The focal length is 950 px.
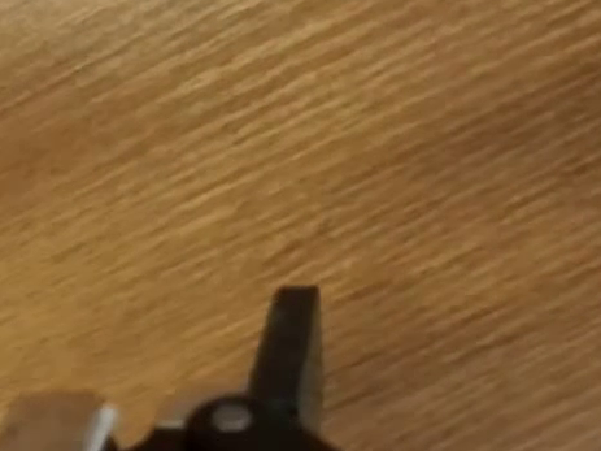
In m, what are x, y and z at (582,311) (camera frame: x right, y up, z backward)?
(0.056, -0.017, -0.186)

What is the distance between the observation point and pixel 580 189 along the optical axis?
0.18m

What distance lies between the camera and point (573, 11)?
17.3 cm

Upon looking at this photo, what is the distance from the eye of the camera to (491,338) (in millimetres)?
189

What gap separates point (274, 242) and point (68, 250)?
40 mm

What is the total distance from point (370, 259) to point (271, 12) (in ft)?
0.17

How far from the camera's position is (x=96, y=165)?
189 millimetres

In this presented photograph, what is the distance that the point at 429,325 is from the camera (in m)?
0.19

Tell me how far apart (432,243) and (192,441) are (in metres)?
0.09

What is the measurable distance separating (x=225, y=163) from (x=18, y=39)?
0.144 feet

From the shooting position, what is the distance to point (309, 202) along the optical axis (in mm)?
187

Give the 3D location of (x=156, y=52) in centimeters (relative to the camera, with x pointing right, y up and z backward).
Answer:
(-2.7, 3.2, -18.4)

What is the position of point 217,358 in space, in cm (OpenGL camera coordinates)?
(-1.6, -2.7, -19.6)

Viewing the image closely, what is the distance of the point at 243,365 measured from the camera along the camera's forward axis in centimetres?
19.6

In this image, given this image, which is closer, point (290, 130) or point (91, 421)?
point (91, 421)

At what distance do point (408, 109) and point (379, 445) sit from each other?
69 millimetres

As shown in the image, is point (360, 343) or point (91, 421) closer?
point (91, 421)

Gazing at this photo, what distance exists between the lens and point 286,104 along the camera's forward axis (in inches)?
7.21

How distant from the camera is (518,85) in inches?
6.99

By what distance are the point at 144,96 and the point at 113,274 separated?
0.118 ft
